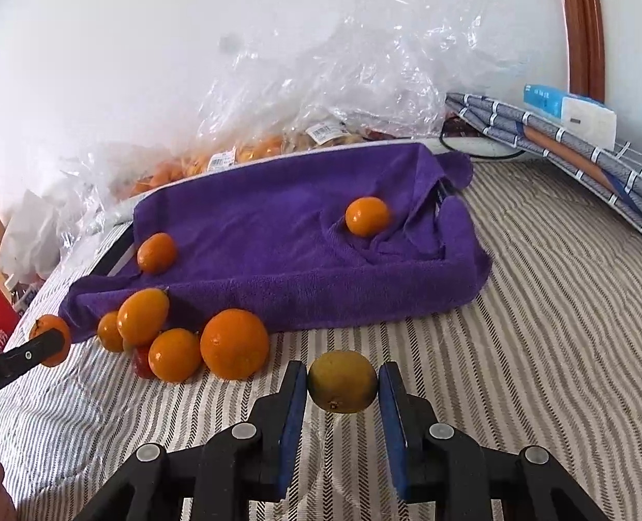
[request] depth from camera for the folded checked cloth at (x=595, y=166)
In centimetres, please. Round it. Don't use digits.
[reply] twenty-one centimetres
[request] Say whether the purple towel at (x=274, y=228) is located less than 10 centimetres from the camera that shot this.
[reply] nope
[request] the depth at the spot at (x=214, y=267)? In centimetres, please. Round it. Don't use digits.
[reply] twenty-six centimetres
